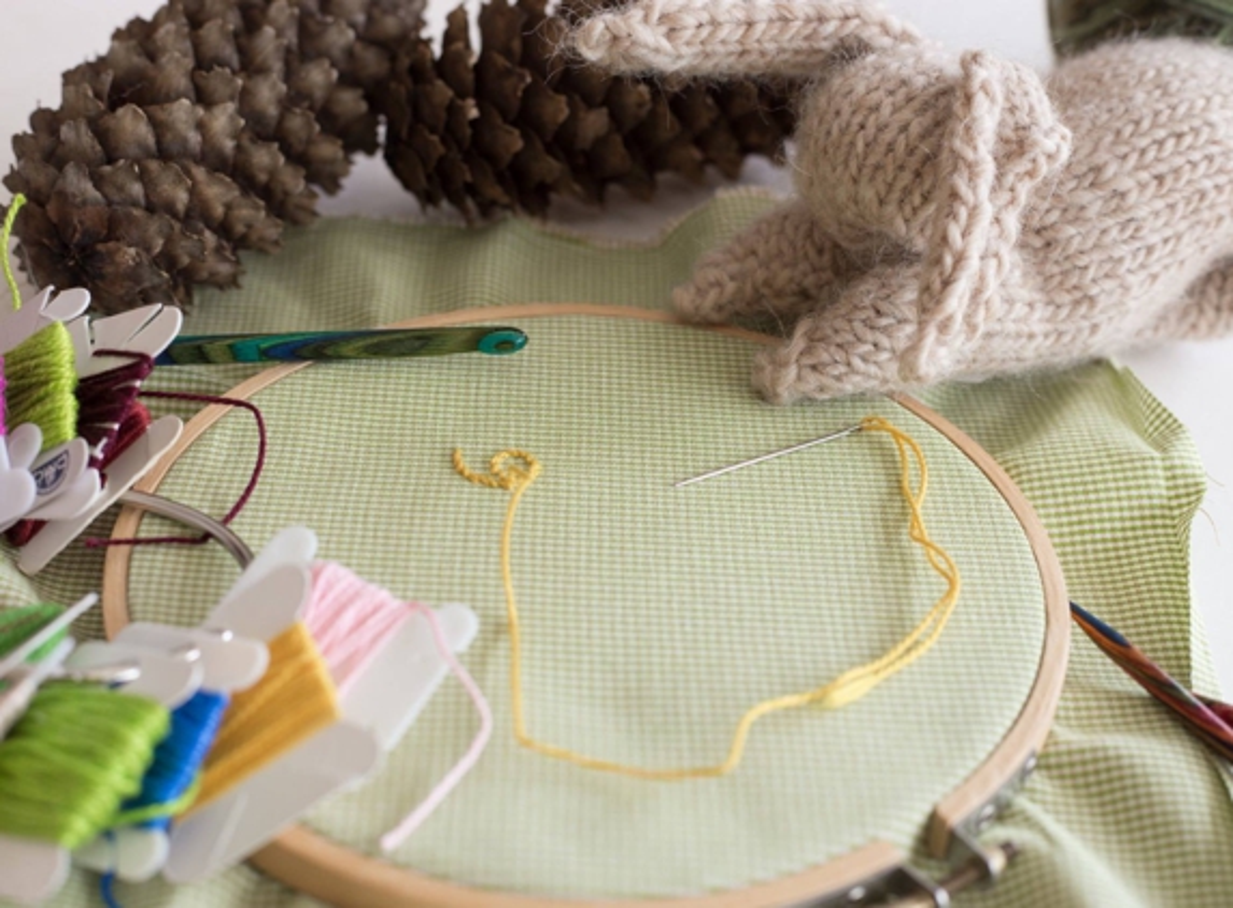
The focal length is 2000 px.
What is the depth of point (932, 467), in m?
0.425
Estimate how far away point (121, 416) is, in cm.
39.7
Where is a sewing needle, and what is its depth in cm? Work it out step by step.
Position in the image: (767, 457)
Edge pixels: (672, 487), (861, 427)
Apparent size = sqrt((861 - 672)^2 + (487 - 427)^2) = 198 px
Real size ≈ 4.3 cm
Depth = focal length * real size / apparent size = 2000 * 4.3 / 198 = 43.4 cm
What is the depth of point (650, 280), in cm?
49.9
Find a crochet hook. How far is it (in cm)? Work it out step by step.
Position in the image: (341, 347)
Edge pixels: (156, 360), (526, 338)
Apparent size = sqrt((526 - 156)^2 + (360 - 338)^2) = 371 px
Real size ≈ 8.0 cm
Depth = focal length * real size / apparent size = 2000 * 8.0 / 371 = 43.1 cm
